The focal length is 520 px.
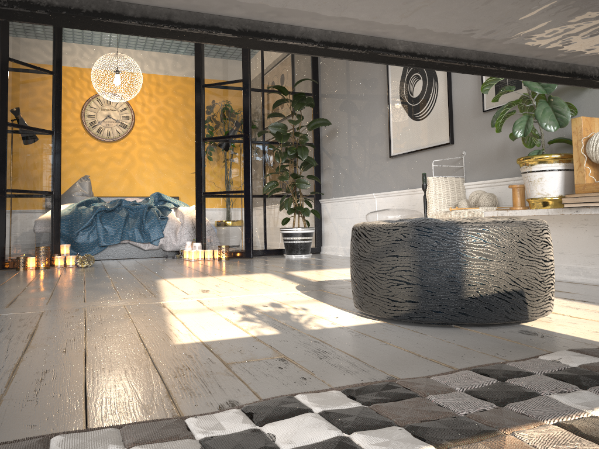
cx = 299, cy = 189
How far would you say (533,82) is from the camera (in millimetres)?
2529

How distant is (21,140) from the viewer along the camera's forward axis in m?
4.43

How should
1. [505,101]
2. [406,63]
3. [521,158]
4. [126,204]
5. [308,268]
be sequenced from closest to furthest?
[406,63] → [521,158] → [505,101] → [308,268] → [126,204]

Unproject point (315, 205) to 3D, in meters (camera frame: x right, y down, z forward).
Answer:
(0.18, 0.18, 5.76)

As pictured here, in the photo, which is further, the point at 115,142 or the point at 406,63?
the point at 115,142

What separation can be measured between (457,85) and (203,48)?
2.77 metres

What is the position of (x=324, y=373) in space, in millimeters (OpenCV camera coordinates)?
(57, 420, 1177)

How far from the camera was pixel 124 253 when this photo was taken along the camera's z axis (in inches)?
214

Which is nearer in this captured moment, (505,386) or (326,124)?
(505,386)

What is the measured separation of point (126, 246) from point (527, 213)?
410 centimetres

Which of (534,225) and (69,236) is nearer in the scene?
(534,225)

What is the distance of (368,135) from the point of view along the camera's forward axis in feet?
15.9

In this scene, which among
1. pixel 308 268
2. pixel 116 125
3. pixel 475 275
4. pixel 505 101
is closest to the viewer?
pixel 475 275

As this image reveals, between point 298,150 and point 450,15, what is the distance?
4737mm

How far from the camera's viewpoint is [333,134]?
218 inches

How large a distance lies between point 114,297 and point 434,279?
1592mm

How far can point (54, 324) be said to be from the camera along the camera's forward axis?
1.84 m

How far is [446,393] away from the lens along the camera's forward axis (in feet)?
3.21

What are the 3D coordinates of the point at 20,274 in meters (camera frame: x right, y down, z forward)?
(-2.09, 0.64, 3.88)

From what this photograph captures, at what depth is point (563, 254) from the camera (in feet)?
9.40

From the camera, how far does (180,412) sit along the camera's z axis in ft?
3.13

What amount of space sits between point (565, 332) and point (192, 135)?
6980 mm

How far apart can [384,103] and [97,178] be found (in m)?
4.63
